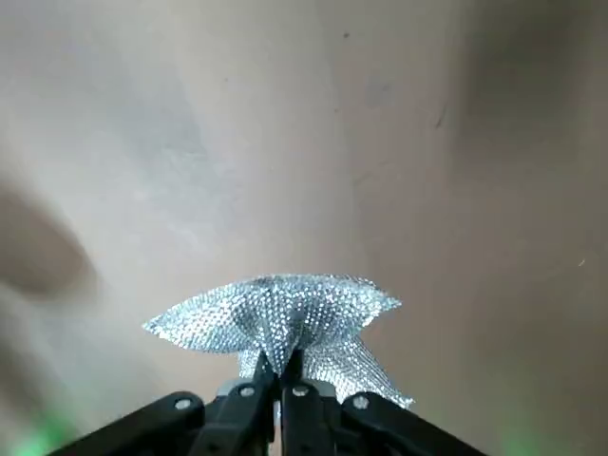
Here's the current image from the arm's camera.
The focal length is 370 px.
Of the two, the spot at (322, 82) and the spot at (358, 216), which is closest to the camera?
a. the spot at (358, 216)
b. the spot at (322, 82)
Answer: b
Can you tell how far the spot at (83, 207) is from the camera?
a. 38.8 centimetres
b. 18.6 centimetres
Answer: a
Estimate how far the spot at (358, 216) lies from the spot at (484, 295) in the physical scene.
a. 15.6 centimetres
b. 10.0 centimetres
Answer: a
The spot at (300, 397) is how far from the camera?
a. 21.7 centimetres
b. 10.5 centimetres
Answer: b
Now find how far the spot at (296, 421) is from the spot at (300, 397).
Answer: 1.4 centimetres
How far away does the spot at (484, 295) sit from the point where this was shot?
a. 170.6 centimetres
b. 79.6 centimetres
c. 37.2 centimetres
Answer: c
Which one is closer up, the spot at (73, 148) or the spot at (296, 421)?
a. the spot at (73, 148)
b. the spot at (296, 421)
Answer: b
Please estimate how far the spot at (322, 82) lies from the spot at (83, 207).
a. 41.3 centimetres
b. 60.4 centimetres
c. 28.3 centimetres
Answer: c
